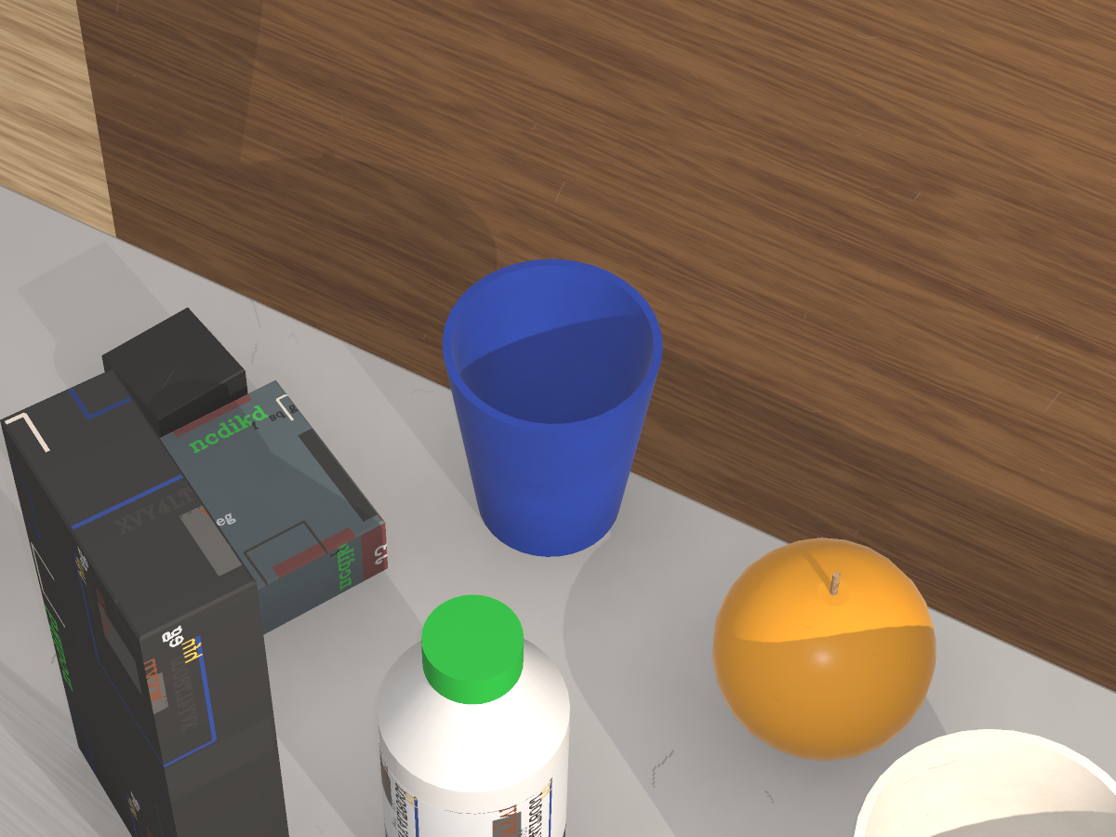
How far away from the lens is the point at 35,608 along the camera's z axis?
3.168 ft

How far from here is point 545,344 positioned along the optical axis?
38.34 inches

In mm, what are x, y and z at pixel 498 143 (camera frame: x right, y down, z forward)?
(-28, -130, 1309)

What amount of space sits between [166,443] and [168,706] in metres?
0.21

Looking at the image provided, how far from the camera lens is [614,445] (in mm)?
927

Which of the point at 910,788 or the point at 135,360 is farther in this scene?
the point at 135,360

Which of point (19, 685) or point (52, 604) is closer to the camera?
point (52, 604)

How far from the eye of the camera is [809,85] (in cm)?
117.2

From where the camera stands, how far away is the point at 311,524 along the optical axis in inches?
37.51

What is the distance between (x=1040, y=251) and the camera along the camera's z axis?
1.17 metres

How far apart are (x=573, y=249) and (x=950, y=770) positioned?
1.822 ft

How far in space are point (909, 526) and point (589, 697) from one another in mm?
449

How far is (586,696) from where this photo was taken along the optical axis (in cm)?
94.8

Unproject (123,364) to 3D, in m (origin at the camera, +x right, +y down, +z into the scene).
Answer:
(-0.155, -0.019, 0.985)

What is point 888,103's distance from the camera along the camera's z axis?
1155 mm

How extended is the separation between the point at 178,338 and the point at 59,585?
0.624 feet

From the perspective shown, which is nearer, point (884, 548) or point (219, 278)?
point (884, 548)

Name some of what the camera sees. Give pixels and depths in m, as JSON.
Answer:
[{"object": "cup", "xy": [551, 374], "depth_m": 0.984}]
